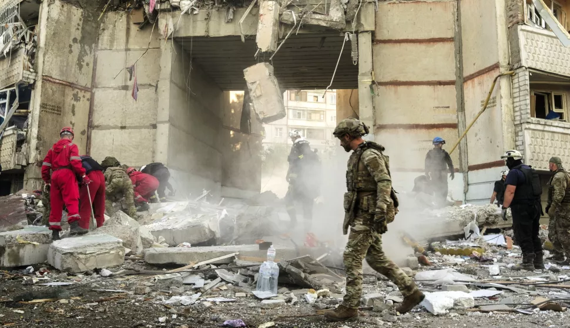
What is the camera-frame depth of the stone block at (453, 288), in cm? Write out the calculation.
Opposite edges: (441, 287), (468, 288)
Physical span across the line of sight: about 27.0 cm
Apparent span = sqrt((468 - 441)^2 + (288 - 287)^2) = 27 px
Focal length: about 420 px
Depth = focal length * physical span / apparent span = 420 * 27.0 / 27 = 420.0 cm
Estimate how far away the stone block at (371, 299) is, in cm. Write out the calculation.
Opposite edges: (362, 302), (383, 295)
Physical span across the line of sight: about 19.6 cm
Apparent span = sqrt((383 - 362)^2 + (302 - 295)^2) = 22 px
Depth = focal length * physical span / apparent span = 420 * 19.6 / 22 = 374.2 cm
